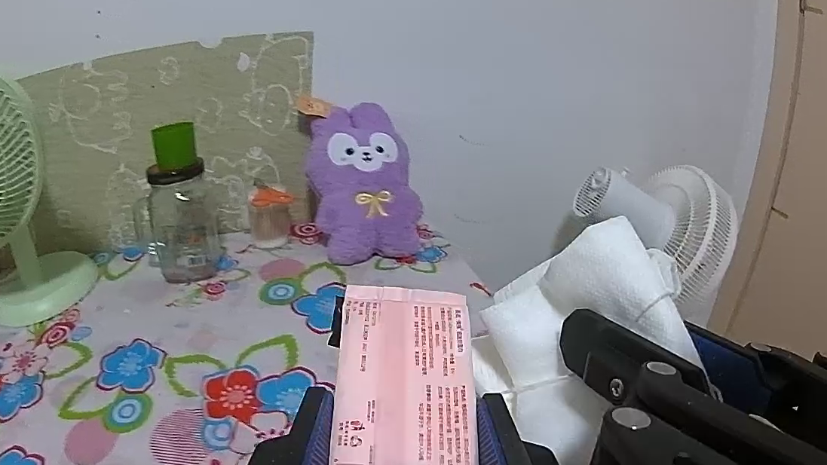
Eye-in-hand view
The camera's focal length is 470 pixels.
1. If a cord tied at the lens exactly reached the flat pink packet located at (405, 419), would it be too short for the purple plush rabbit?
yes
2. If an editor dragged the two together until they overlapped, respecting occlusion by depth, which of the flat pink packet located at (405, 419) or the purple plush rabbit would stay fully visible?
the flat pink packet
